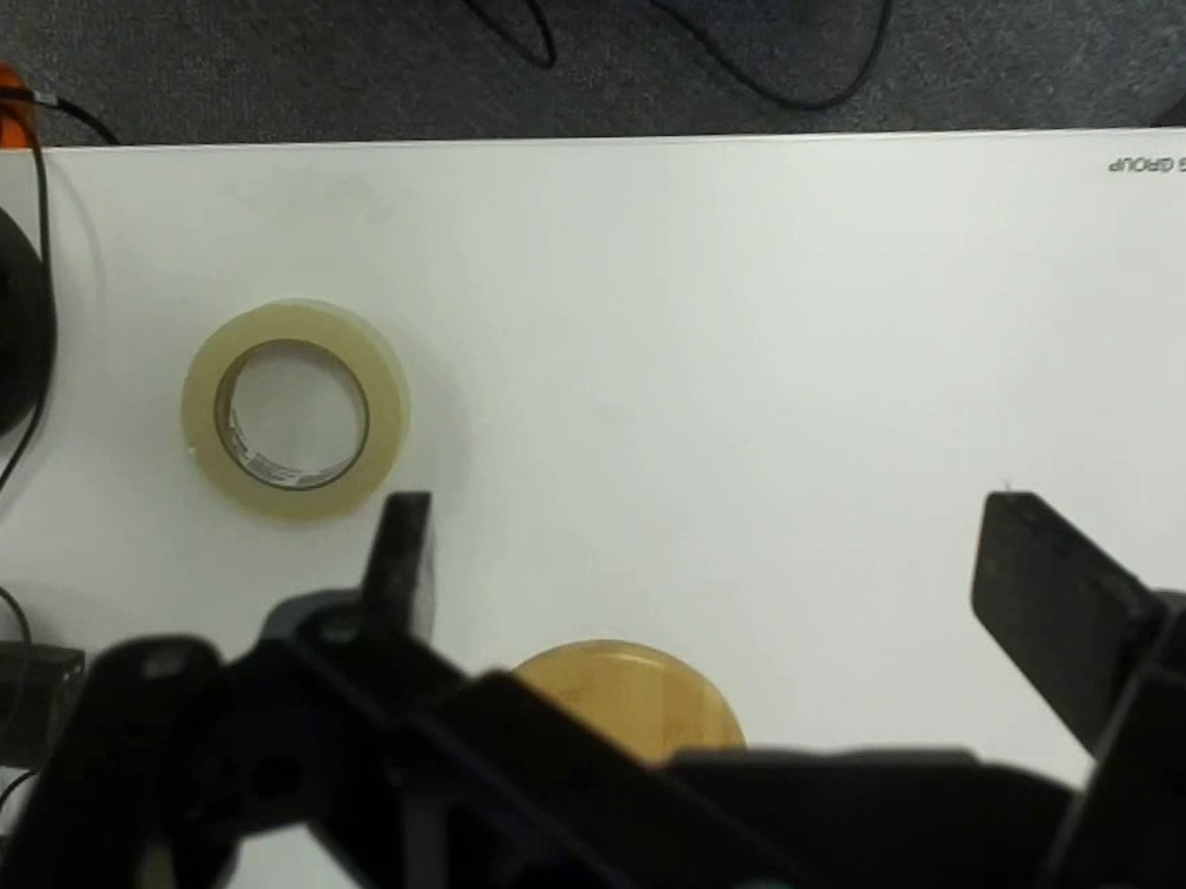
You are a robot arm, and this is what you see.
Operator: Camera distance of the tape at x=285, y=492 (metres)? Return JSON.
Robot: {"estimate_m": 0.527}
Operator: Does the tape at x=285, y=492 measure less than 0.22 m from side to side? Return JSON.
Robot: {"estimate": true}
